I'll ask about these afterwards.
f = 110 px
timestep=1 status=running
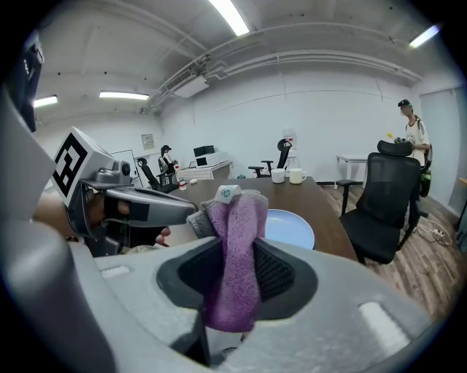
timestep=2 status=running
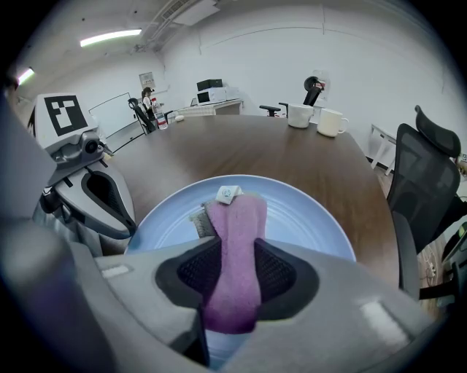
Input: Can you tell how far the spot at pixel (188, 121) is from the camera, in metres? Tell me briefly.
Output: Roughly 0.70 m from the viewpoint.
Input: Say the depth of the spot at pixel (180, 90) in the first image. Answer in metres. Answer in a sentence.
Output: The depth is 2.25 m.
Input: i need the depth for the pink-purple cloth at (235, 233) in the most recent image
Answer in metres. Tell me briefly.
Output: 0.10 m or so.
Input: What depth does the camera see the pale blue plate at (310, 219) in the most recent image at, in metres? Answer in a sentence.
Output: I'd estimate 0.12 m.
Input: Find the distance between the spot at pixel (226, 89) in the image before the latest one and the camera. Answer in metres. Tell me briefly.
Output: Depth: 2.49 m.
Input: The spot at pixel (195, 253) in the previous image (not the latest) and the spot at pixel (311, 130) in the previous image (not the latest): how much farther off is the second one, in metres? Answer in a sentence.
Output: The spot at pixel (311, 130) in the previous image (not the latest) sits 1.97 m further back.
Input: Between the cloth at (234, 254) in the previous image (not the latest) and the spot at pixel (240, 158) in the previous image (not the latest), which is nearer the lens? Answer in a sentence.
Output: The cloth at (234, 254) in the previous image (not the latest) is the nearer one.
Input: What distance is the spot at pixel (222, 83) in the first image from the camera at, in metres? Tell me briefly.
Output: About 2.48 m.
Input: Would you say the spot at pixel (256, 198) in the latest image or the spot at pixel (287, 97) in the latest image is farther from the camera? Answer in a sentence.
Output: I'd go with the spot at pixel (287, 97) in the latest image.
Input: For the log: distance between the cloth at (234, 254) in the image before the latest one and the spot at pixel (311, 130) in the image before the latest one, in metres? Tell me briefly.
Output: About 2.89 m.
